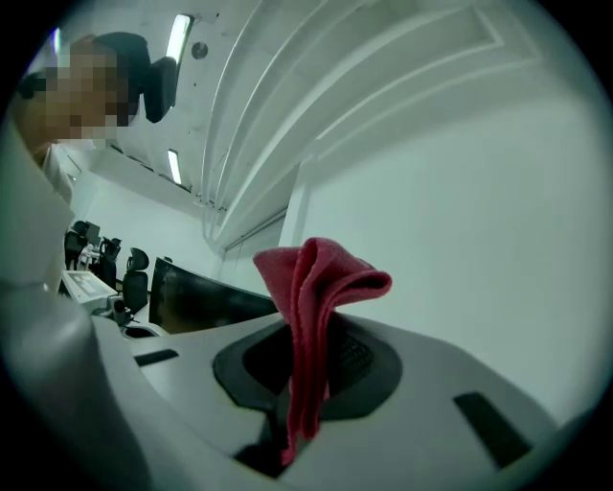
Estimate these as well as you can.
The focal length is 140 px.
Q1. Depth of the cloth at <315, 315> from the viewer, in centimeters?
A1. About 8.4 cm.

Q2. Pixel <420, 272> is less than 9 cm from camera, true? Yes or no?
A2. No.

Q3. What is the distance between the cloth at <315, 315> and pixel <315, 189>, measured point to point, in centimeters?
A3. About 45.8 cm.

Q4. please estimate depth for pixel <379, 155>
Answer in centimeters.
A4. About 29.9 cm.

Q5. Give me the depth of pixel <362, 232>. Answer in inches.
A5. About 11.2 in.

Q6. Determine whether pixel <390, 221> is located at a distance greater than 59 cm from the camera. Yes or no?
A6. No.

